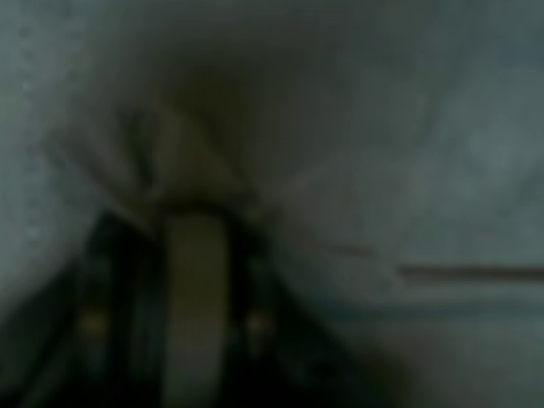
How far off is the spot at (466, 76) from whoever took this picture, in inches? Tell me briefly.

The camera is separated from the spot at (466, 76) by 4.8 in.

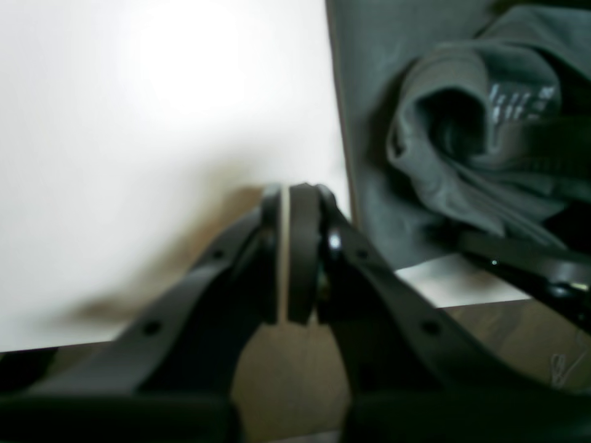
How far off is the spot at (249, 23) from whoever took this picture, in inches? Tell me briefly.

The camera is separated from the spot at (249, 23) by 5.8 in.

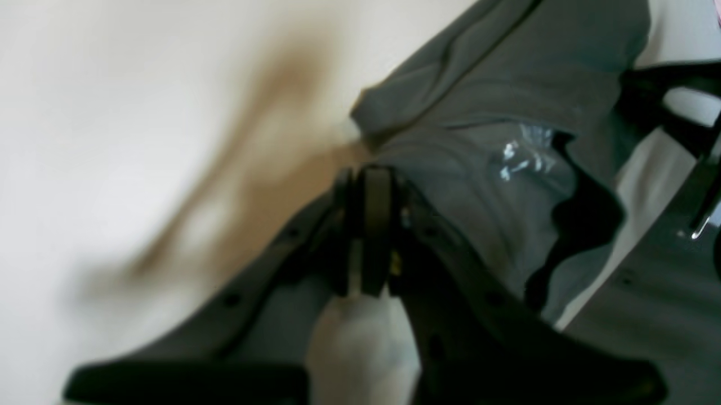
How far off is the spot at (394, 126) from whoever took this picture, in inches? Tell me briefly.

The camera is separated from the spot at (394, 126) by 5.7 in.

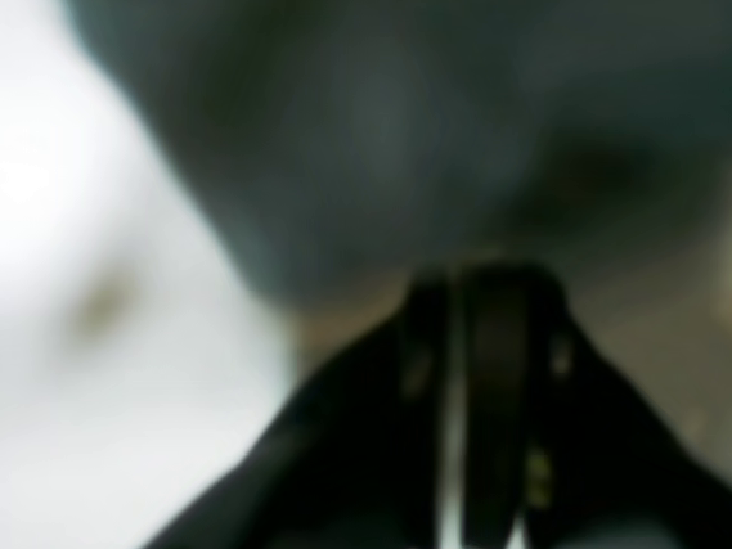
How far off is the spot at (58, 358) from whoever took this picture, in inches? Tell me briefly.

The camera is separated from the spot at (58, 358) by 4.4 in.

